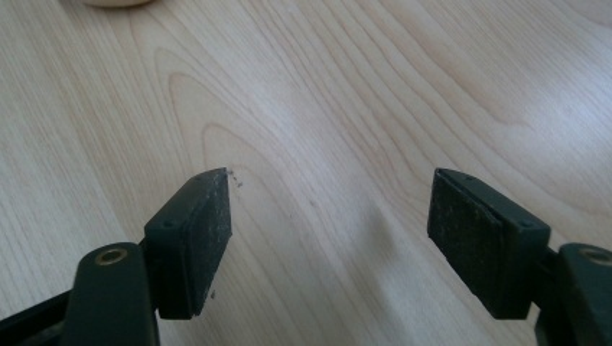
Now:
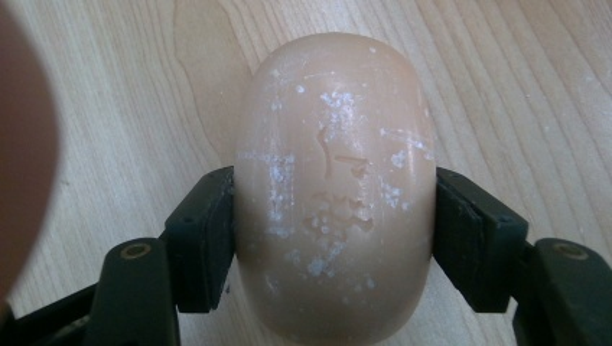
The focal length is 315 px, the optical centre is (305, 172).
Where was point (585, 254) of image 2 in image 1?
on the gripper
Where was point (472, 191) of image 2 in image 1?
on the gripper
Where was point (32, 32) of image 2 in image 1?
out of view
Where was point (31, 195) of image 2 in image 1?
out of view
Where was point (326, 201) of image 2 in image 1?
out of view
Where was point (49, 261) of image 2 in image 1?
out of view
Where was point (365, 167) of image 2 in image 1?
out of view
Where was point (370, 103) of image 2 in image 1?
out of view
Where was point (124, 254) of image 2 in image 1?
on the gripper
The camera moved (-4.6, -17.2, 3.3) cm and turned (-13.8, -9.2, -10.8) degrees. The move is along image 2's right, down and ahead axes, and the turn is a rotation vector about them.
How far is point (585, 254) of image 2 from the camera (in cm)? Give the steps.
Match in image 1: it moves with the camera, so can't triangulate
Depth ≈ 6.1 cm
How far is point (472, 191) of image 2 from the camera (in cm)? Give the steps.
Match in image 1: it moves with the camera, so can't triangulate
Depth ≈ 7.8 cm
